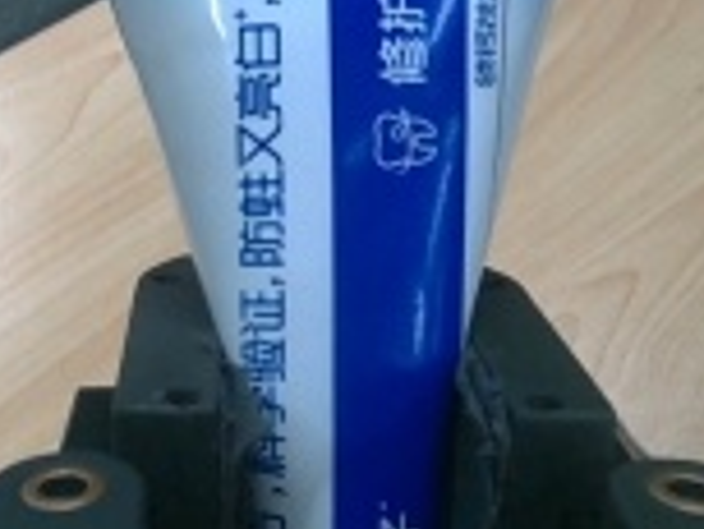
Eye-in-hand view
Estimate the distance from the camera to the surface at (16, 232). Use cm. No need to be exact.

30 cm

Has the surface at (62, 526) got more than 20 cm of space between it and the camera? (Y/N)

N

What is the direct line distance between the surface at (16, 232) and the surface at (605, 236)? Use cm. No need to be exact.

18 cm

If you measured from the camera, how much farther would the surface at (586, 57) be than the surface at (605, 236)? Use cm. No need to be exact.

6 cm

